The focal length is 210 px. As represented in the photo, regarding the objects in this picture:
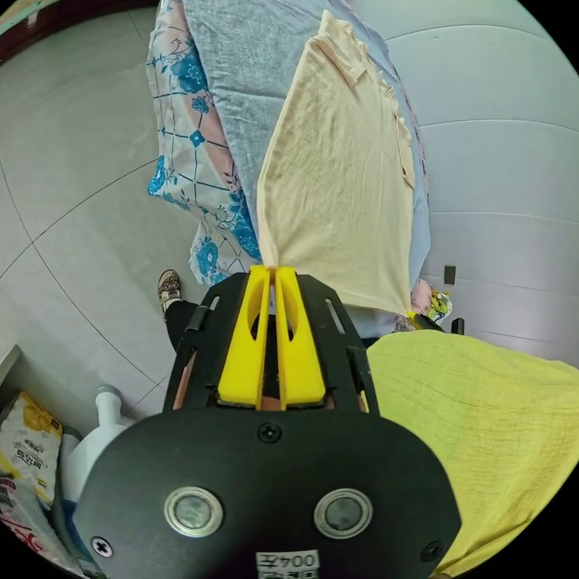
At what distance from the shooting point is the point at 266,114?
19.2cm

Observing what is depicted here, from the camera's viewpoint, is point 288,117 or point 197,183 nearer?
point 197,183

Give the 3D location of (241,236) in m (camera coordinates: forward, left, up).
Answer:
(0.225, 0.055, 0.060)

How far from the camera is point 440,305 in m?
1.42

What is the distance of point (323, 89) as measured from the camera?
252mm

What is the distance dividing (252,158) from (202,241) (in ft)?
0.73

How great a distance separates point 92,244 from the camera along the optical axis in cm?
64.3

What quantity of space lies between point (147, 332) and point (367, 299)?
3.581 ft

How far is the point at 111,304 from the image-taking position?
0.77 metres

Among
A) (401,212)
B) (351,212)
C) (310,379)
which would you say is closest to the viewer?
(310,379)

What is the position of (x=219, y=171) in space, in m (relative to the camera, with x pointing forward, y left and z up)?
(0.176, 0.069, 0.117)

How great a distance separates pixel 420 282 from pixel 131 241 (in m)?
2.03

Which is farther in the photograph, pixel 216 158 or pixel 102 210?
pixel 102 210

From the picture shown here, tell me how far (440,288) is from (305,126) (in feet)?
6.51

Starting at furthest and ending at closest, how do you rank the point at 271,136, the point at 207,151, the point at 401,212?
the point at 401,212 → the point at 271,136 → the point at 207,151

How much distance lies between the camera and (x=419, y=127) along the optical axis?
909 millimetres

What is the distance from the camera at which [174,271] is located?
100.7 centimetres

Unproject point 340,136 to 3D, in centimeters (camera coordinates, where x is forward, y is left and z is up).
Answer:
(29.9, -9.8, 26.6)

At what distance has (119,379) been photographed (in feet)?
2.80

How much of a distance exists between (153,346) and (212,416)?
1.24m

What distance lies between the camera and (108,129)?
1.708 feet

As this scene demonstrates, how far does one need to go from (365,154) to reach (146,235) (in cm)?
99.3

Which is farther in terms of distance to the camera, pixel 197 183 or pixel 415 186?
pixel 415 186
